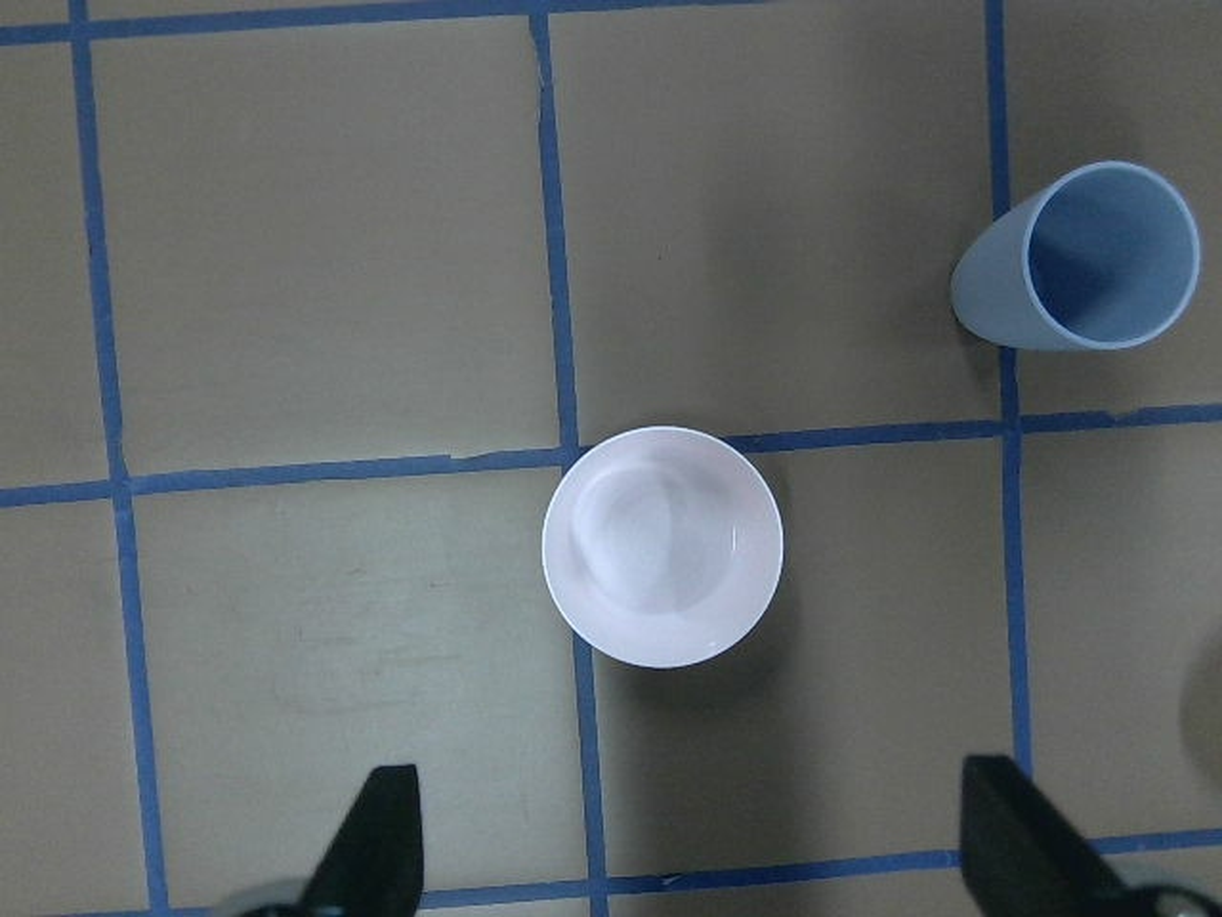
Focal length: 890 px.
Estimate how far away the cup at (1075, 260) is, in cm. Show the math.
True size ≈ 8.1 cm
Edges: (1075, 170), (1075, 348)
Apparent size = 348 - 170 = 178 px
Depth = focal length * true size / apparent size = 890 * 8.1 / 178 = 40.5 cm
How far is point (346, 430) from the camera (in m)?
0.476
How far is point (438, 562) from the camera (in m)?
0.481
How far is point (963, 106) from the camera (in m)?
0.476
